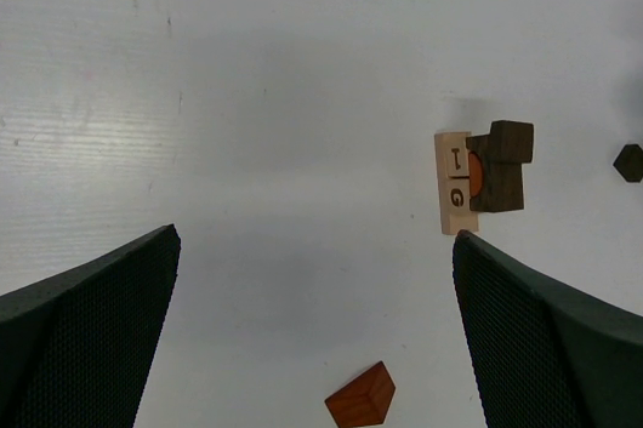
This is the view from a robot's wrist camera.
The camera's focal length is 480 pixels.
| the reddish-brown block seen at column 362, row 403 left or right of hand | right |
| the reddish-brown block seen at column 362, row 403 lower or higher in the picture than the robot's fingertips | lower |
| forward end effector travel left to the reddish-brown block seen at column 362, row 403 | 1.9 cm |
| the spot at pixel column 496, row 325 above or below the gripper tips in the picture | below |
